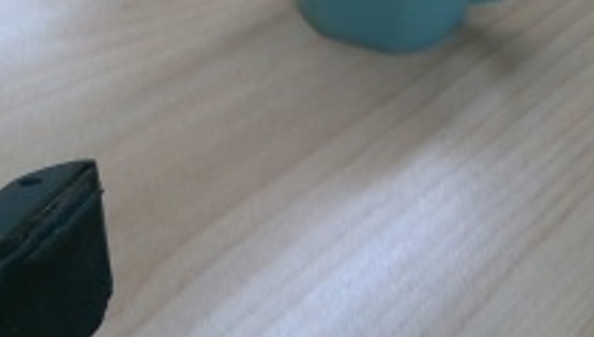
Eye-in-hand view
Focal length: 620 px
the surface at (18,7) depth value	0.252 meters
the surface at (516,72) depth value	0.239 meters
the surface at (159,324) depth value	0.172 meters
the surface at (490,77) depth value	0.237 meters
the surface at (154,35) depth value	0.245 meters
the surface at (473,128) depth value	0.220 meters
